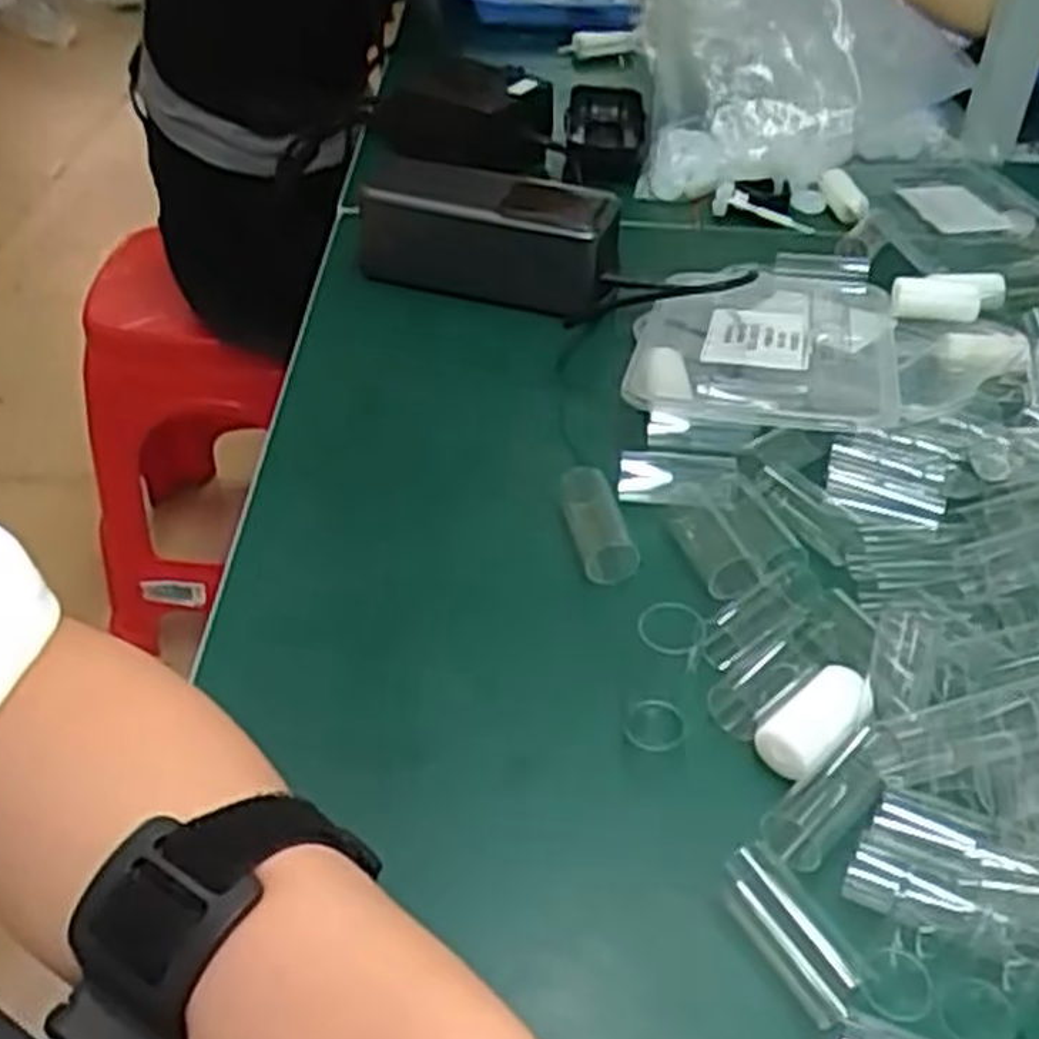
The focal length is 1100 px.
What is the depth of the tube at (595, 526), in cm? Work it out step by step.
Edges: (573, 466), (618, 584)
Physical size ≈ 5.0 cm
Size in the image = √((618 - 573)² + (584 - 466)²) = 126 px
Depth = focal length · physical size / size in the image = 1100 · 5.0 / 126 = 43.7 cm
